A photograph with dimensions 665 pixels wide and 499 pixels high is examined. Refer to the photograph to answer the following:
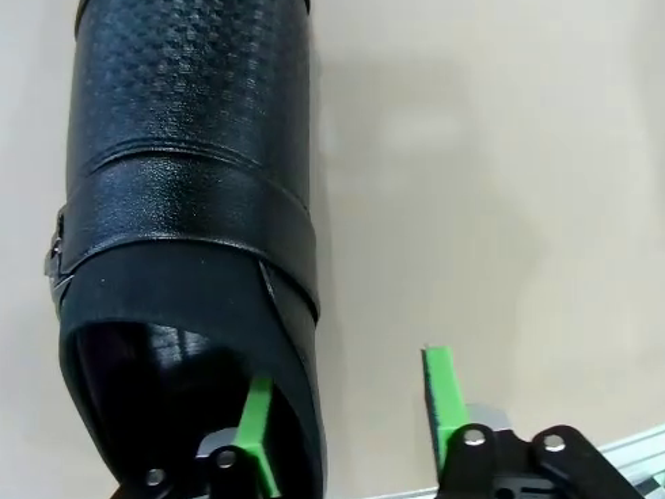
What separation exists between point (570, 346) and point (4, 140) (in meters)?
0.28

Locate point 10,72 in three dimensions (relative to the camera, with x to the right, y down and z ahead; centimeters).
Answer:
(-14.0, -7.6, 17.2)

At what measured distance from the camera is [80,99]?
0.13 metres

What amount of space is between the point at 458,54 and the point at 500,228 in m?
0.07

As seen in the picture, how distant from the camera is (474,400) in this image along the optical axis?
0.719 ft

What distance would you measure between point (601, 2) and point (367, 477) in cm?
24.9

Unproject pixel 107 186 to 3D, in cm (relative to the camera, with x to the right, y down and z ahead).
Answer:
(-5.6, -1.6, 11.4)

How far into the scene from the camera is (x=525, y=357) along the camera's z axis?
0.704ft

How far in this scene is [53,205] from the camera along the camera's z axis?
0.19m

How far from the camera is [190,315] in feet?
0.34

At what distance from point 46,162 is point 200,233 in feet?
0.40

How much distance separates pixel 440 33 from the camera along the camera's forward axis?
17.7 centimetres

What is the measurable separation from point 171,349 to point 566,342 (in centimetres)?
17.6

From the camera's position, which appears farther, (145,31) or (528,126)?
(528,126)

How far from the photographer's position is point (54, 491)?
0.743 ft

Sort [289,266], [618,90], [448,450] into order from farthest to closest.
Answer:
[618,90] → [289,266] → [448,450]

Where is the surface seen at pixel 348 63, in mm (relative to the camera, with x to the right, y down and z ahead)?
(6, -71, 179)

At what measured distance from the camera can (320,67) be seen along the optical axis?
0.18 meters

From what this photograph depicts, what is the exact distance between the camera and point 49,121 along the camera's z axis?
0.586 ft

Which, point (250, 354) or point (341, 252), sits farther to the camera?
point (341, 252)

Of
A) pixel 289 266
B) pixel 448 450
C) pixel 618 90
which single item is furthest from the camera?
pixel 618 90

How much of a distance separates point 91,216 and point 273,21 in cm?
7.7

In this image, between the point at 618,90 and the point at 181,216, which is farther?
the point at 618,90
